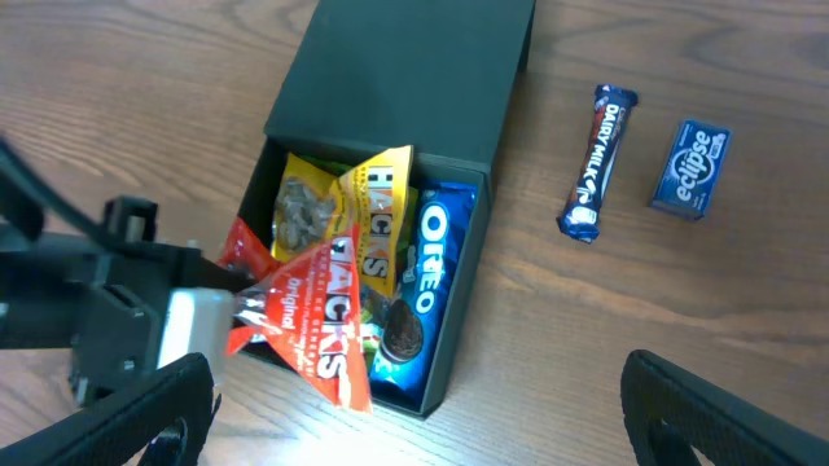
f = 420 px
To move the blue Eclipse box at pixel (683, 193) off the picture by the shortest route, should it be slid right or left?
right
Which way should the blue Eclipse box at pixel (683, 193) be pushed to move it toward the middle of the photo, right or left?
left
